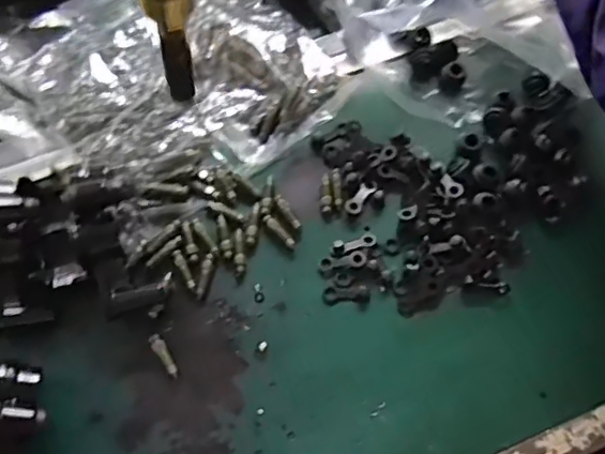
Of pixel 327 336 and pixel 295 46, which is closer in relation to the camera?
pixel 327 336

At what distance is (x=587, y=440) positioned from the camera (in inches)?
13.73

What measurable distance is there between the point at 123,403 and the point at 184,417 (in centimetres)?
3.8

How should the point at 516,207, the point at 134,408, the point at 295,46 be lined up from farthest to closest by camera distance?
the point at 295,46 > the point at 516,207 > the point at 134,408

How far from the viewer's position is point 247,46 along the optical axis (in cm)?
41.9

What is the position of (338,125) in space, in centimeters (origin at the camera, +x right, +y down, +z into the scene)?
(2.5, -7.1, 42.0)

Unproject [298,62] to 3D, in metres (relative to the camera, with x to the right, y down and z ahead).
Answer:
(-0.003, -0.117, 0.430)

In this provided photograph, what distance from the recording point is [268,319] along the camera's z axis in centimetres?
37.5

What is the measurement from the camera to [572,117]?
1.388 ft

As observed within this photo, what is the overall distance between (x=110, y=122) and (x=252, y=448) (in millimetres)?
227

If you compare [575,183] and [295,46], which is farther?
[295,46]

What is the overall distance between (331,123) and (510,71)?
0.136 metres

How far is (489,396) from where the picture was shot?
36.0cm

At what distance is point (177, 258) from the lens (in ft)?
1.251

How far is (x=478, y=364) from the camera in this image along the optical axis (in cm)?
36.7

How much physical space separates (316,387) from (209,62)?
0.230 meters

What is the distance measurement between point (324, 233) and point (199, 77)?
14.2 cm

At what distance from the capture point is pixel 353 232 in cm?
39.6

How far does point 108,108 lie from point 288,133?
12.2 cm

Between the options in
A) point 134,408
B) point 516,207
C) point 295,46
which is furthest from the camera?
point 295,46

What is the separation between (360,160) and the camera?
40.7 cm

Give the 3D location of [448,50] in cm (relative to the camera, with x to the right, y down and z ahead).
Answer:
(10.6, -12.8, 43.7)
